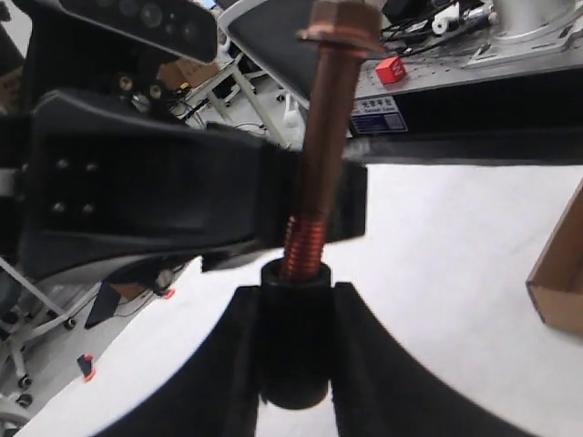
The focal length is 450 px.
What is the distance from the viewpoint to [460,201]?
1.680ft

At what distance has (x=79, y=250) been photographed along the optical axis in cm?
11.5

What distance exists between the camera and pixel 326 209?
0.338 ft

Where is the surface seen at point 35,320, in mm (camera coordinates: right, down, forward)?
(-1270, 599, 2220)

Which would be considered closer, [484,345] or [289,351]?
[289,351]

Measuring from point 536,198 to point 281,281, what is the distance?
1.414ft

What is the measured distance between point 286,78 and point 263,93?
1.52 metres

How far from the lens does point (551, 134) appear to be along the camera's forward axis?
1.723 feet

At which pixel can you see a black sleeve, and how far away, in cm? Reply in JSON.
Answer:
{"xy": [293, 332], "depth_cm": 10.4}

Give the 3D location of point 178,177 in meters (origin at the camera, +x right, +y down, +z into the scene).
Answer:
(-0.030, -0.006, 0.116)

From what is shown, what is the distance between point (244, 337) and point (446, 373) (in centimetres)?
32.1

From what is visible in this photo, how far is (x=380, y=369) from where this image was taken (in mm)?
83

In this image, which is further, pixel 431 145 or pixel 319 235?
pixel 431 145

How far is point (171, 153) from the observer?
0.12 metres

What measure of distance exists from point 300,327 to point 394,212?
0.47m

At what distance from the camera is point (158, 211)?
120mm

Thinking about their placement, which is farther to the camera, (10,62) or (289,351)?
(10,62)

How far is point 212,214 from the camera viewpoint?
114 mm
